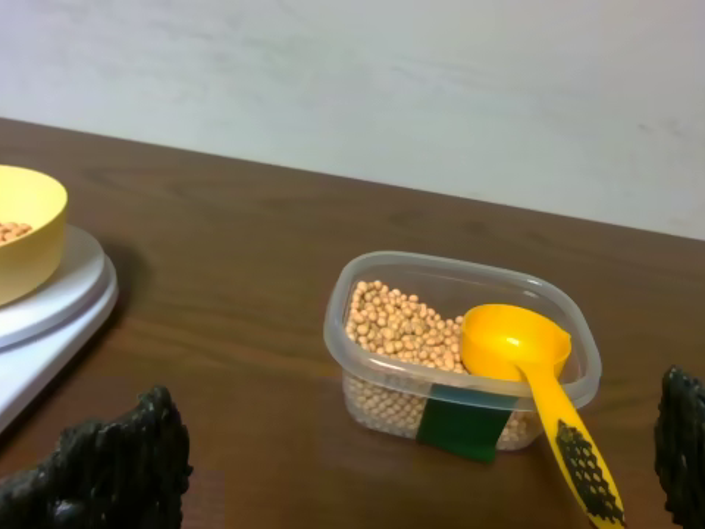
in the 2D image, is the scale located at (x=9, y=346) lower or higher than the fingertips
higher

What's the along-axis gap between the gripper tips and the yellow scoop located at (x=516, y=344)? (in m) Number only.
0.175

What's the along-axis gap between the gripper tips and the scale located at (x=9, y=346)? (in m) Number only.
0.149

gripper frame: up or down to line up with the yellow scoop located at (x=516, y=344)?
down

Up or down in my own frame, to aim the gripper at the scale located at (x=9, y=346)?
down

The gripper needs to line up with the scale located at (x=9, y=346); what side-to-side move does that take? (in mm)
226 to the left

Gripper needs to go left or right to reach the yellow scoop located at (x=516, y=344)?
right

